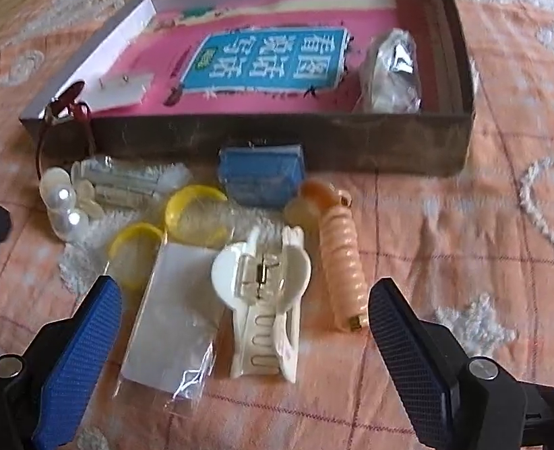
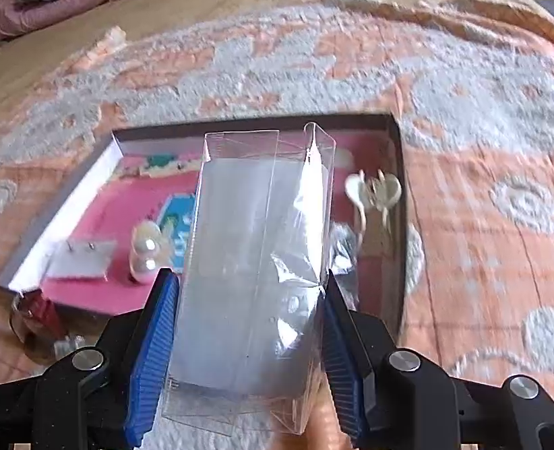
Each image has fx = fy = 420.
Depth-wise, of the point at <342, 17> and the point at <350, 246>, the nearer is the point at <350, 246>.
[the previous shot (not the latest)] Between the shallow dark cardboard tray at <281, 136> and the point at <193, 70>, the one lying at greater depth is the point at <193, 70>.
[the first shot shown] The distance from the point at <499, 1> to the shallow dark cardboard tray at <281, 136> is 0.268 m.
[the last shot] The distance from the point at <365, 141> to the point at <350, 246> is 0.145 m.
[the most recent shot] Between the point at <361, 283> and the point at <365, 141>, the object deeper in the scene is the point at <365, 141>.
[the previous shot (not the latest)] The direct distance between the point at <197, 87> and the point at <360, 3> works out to 0.169 m.
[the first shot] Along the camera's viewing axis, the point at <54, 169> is 0.226 m out.
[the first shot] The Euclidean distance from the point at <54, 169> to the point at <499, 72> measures 0.296 m.
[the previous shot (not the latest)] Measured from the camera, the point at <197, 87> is 0.288 m away.
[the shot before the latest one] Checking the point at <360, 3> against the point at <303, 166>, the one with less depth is the point at <303, 166>.
